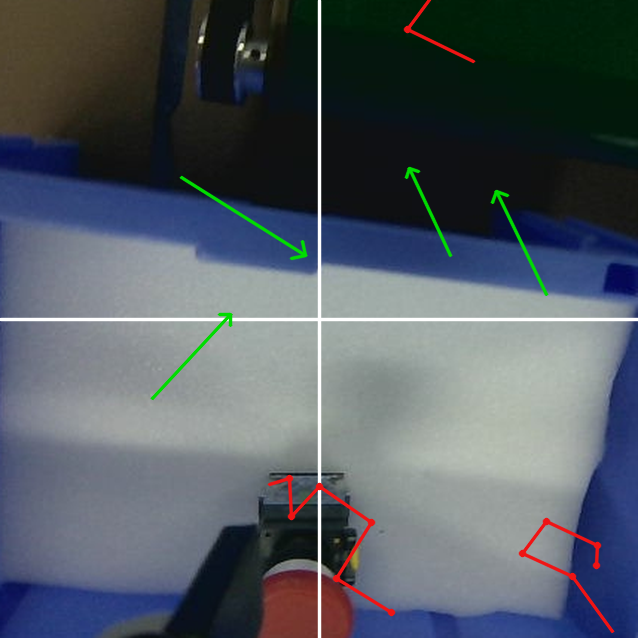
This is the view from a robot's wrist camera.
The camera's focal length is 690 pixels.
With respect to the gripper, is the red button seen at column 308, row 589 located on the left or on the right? I'd say left.
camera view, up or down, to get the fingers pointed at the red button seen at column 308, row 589 Go down to aim at the red button seen at column 308, row 589.
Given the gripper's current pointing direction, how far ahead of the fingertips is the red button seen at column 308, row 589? Estimated 8.1 cm.
